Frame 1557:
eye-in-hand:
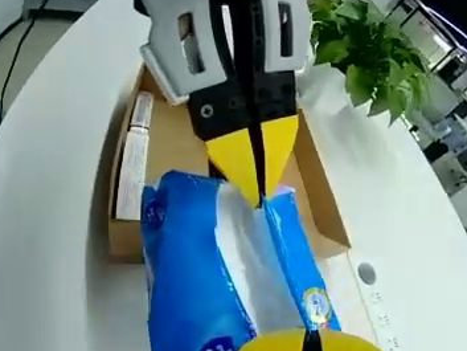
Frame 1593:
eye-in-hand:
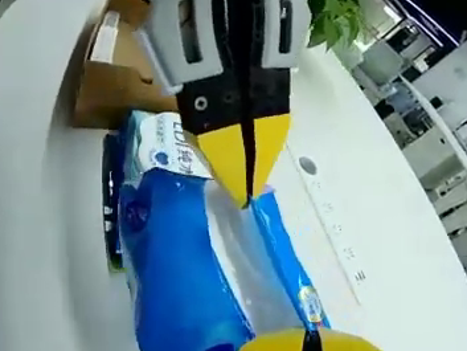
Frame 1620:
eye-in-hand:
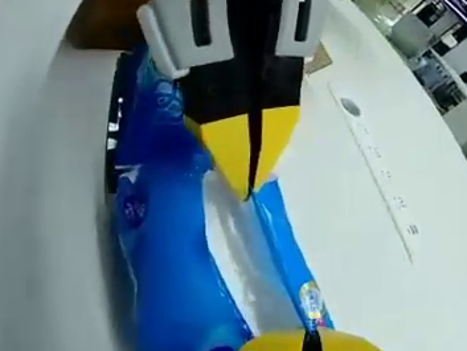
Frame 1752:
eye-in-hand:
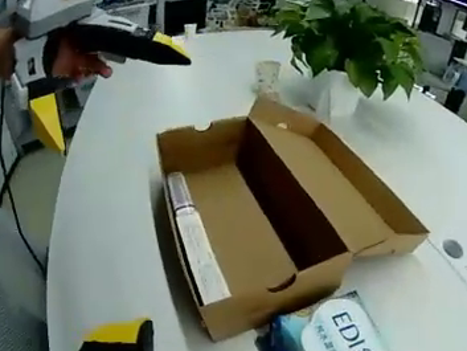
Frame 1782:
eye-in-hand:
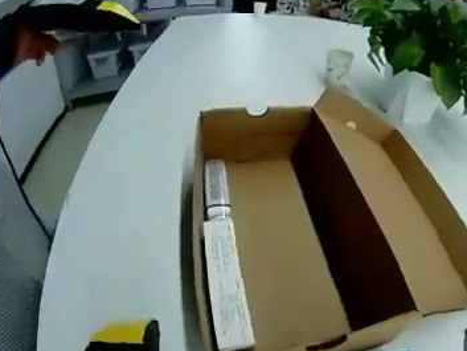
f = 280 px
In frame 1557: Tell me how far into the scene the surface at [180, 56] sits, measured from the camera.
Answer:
Measured from the camera, the surface at [180, 56] is 103 millimeters away.
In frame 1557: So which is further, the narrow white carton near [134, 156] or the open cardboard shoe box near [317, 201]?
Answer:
From the camera's viewpoint, the farther of the narrow white carton near [134, 156] and the open cardboard shoe box near [317, 201] is the open cardboard shoe box.
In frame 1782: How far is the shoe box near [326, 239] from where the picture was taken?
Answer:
Looking through the camera, the shoe box near [326, 239] is about 302 millimeters away.
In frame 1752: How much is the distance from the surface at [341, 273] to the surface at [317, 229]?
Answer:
The segment joining the surface at [341, 273] and the surface at [317, 229] has a length of 59 millimeters.
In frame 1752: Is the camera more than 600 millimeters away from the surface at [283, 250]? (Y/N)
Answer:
N
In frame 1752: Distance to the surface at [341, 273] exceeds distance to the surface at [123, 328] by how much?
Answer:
Behind the surface at [123, 328], at a greater camera distance, sits the surface at [341, 273], by 167 millimeters.
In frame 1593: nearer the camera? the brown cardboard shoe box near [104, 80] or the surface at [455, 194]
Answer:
The nearer to the camera, of the brown cardboard shoe box near [104, 80] and the surface at [455, 194], is the brown cardboard shoe box near [104, 80].
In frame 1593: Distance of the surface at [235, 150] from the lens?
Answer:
The estimated depth of the surface at [235, 150] from the camera is 122 millimeters.
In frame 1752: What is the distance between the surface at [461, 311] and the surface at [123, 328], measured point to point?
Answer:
The surface at [461, 311] and the surface at [123, 328] sit about 392 millimeters from each other.
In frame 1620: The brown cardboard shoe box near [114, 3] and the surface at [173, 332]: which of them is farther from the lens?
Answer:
From the camera's viewpoint, the farther of the brown cardboard shoe box near [114, 3] and the surface at [173, 332] is the brown cardboard shoe box near [114, 3].
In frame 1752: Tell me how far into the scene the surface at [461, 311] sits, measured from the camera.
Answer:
The distance between the lens and the surface at [461, 311] is 244 millimeters.
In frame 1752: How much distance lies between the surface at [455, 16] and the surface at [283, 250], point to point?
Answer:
The surface at [455, 16] and the surface at [283, 250] sit about 6519 millimeters from each other.
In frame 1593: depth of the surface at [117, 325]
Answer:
In camera coordinates, the surface at [117, 325] has a depth of 201 millimeters.
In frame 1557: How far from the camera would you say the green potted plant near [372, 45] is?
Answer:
Measured from the camera, the green potted plant near [372, 45] is 501 millimeters away.
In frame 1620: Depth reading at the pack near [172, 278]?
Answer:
Along the camera's viewing axis, the pack near [172, 278] is 117 millimeters out.
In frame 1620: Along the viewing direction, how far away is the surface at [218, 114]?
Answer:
Relative to the camera, the surface at [218, 114] sits at a depth of 106 millimeters.
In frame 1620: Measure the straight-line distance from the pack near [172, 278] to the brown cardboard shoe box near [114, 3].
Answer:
The Euclidean distance from the pack near [172, 278] to the brown cardboard shoe box near [114, 3] measures 241 millimeters.
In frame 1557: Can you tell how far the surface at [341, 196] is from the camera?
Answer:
The range from the camera to the surface at [341, 196] is 497 millimeters.
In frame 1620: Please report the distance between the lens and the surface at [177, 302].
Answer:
The camera sees the surface at [177, 302] at a depth of 110 millimeters.
